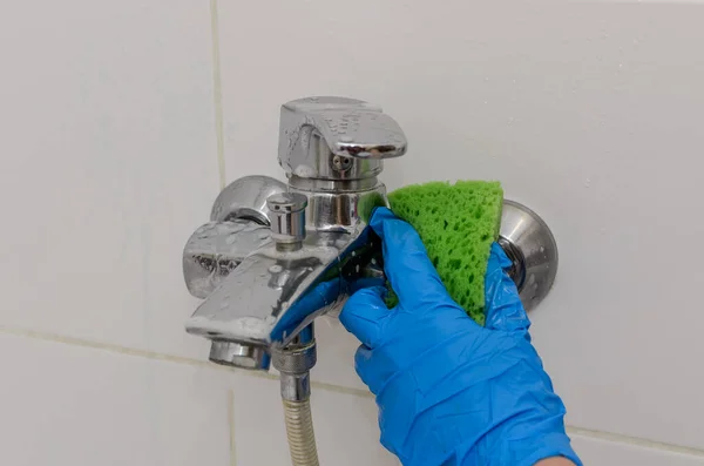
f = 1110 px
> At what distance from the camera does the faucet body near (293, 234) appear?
520 millimetres.
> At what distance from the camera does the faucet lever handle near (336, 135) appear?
504 millimetres.
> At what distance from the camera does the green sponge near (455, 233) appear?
550 millimetres.
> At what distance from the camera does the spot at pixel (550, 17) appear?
549 millimetres.
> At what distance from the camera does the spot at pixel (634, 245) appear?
571 millimetres.
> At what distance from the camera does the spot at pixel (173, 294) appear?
675 millimetres.
